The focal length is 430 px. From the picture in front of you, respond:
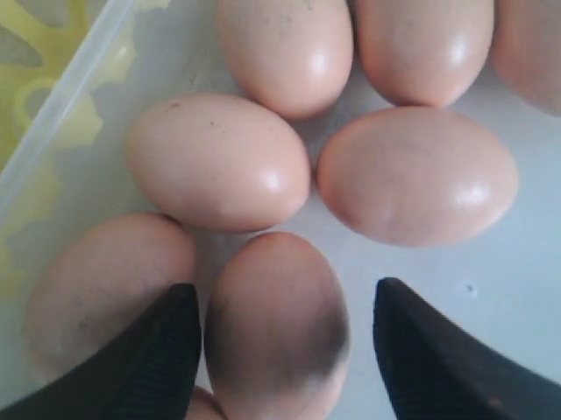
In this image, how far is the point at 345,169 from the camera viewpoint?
12.2 centimetres

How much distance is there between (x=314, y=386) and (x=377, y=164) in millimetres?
66

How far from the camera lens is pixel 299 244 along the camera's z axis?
123 mm

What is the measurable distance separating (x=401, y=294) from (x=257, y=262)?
1.47 inches

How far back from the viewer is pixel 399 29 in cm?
11.9

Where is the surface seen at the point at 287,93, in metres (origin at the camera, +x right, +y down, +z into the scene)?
(0.003, -0.029, 0.124)

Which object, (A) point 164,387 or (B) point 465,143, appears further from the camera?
(B) point 465,143

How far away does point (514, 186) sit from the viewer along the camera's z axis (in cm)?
12.3

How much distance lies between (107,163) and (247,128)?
6.9 cm

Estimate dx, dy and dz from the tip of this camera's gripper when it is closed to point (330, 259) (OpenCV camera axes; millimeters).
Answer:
(18, -9, 40)

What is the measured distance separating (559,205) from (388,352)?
0.336ft

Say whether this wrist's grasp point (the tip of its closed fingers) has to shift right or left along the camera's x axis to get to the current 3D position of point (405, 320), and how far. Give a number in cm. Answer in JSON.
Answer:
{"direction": "right", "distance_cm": 2.6}

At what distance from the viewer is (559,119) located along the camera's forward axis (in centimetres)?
16.7

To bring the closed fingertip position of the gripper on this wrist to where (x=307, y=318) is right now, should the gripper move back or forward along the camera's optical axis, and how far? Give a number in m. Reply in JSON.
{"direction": "back", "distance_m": 0.026}

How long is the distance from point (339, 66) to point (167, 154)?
5.5 centimetres

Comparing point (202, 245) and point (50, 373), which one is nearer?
point (50, 373)

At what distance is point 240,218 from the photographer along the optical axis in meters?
0.12

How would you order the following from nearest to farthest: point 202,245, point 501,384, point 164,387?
point 501,384 → point 164,387 → point 202,245

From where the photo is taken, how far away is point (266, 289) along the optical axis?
0.11 m

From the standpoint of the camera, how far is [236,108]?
124mm

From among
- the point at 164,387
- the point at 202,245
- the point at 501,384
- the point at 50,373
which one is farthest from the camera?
the point at 202,245

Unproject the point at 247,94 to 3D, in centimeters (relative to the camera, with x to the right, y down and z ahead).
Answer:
(-1.0, -3.0, 13.4)

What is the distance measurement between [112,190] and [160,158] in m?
0.05

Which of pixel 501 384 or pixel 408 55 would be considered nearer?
pixel 501 384

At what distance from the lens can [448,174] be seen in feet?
0.37

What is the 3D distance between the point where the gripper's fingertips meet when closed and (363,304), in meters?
0.05

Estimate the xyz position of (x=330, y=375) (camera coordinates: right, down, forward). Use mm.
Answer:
(9, 31, 72)
